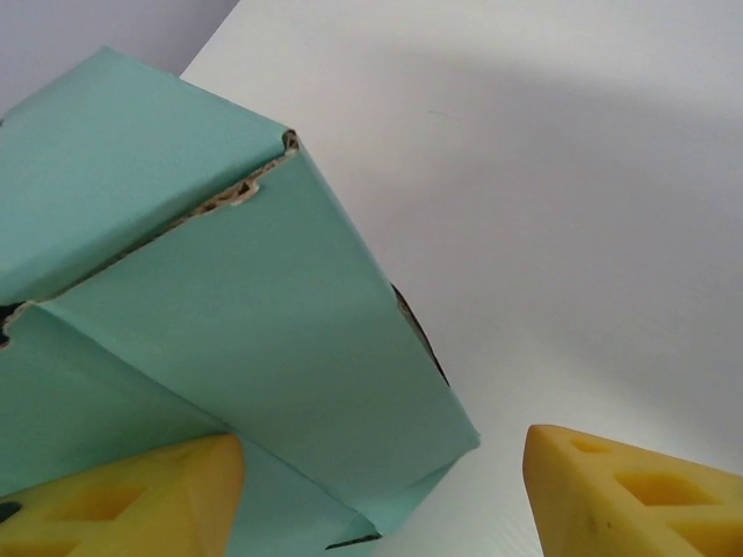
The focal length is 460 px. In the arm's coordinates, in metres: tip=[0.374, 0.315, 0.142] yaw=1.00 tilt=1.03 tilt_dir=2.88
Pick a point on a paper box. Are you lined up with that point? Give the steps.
Paper box: at (194, 290)
Spot straight below the gripper: (513, 484)
Offset right in the image ≈ -0.007 m
Offset up in the image ≈ 0.018 m
Image right, in the arm's axes = (cos(yaw), sin(yaw)) = (cos(1.00), sin(1.00)) = (0.540, 0.841)
Image up, in the arm's axes = (-sin(yaw), cos(yaw)) = (-0.841, 0.540)
Move = offset right × image right + offset up × image up = -0.007 × (0.540, 0.841) + 0.018 × (-0.841, 0.540) = (-0.019, 0.004) m
New position = tip + move = (0.374, 0.315) + (-0.019, 0.004) = (0.355, 0.319) m
Distance to move = √((-0.019)² + 0.004²) = 0.019 m
Lined up (within 0.02 m)? 0.019 < 0.02, so yes
